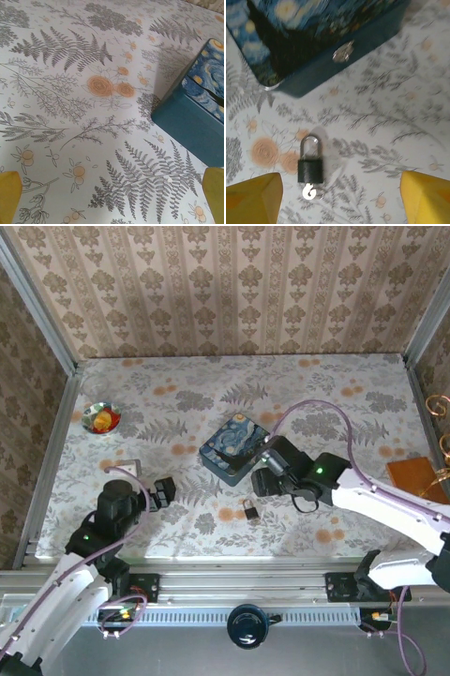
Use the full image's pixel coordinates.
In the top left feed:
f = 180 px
What is the projected distance from the fingertips to the tin near [211, 105] along the approach direction? Roughly is fine. Answer: Something like 127 mm.
Exercise: find the lateral displacement from the fingertips to the tin near [211, 105]. Roughly is fine. Answer: Roughly 120 mm to the right for the tin near [211, 105].
